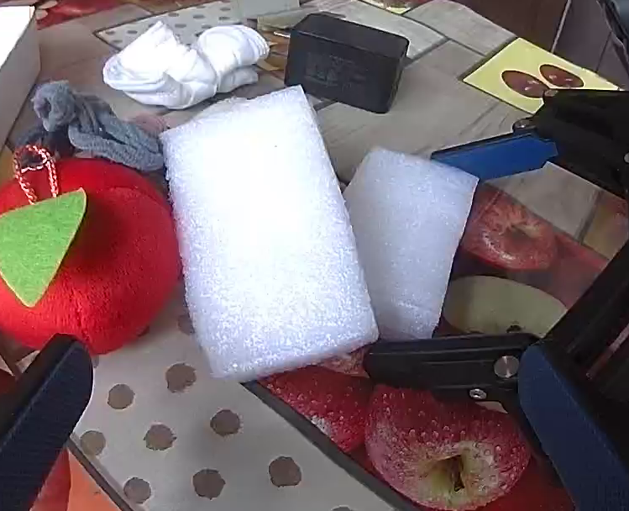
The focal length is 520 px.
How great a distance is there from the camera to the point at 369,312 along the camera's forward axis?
14.7 centimetres

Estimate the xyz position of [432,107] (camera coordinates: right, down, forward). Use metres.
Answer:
(0.074, -0.090, 0.306)

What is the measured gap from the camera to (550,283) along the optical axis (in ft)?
0.691

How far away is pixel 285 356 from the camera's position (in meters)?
0.142

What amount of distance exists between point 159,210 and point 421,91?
222 millimetres

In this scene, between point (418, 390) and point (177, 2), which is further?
point (177, 2)

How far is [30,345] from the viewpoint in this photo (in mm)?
139

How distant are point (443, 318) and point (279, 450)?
0.079m

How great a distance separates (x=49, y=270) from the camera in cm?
10.8

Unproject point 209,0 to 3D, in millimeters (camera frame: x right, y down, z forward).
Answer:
(-87, -210, 385)

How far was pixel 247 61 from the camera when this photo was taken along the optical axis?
264mm

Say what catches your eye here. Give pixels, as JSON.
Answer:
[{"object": "plush apple", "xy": [77, 252]}]

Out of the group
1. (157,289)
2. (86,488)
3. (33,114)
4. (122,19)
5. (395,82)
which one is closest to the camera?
(86,488)

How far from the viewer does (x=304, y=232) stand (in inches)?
6.02

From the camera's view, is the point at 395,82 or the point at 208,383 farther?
the point at 395,82

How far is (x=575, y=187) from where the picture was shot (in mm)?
266

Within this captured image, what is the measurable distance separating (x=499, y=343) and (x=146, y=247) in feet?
0.338

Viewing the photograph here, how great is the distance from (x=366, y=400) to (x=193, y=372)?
5.6 cm
